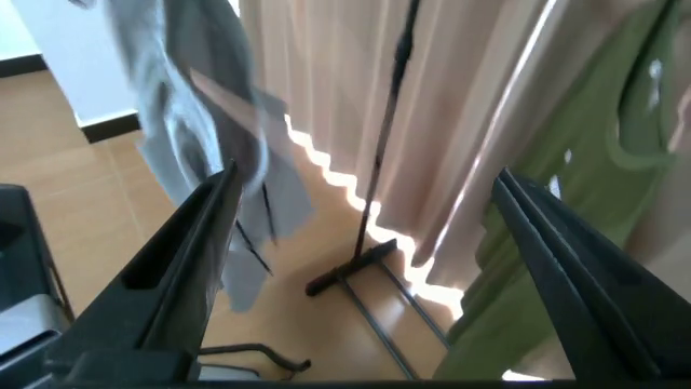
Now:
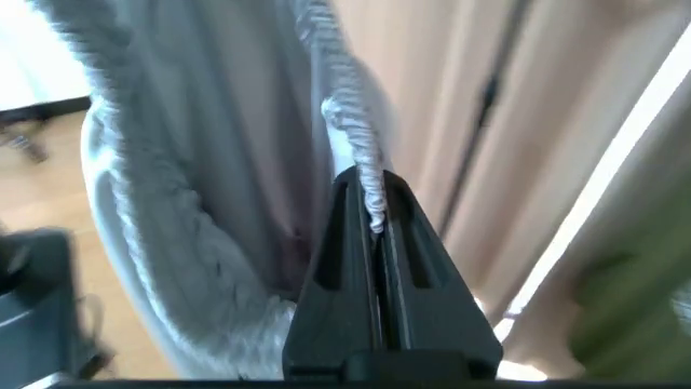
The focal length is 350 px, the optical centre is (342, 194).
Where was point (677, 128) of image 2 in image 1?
[544, 74]
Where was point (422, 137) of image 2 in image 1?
[357, 92]
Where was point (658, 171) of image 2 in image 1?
[534, 110]
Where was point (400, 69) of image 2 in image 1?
[332, 27]
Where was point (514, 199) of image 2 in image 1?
[435, 143]
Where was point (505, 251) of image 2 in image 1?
[431, 190]
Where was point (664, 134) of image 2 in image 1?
[536, 80]
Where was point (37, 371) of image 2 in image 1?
[23, 292]
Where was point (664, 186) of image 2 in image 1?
[539, 122]
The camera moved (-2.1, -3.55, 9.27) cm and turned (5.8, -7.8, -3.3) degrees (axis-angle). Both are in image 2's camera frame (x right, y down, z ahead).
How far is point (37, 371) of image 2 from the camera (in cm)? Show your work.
Match in image 1: (23, 292)
Lens distortion: small
Corrected for the turn = (23, 292) rotated by (-5.8, 7.8, 3.3) degrees = (88, 303)
Parallax in y = 303 − 371 = -68 px
Pixels from centre = 303 − 194 = 109 px
Depth = (focal length × move down − pixels from centre × move ahead) ÷ parallax = (350 × (-3.55) − 109 × 9.27) ÷ (-68) = (-1242.5 − 1010.43) ÷ (-68) = -2252.93 ÷ (-68) = 33.1 cm
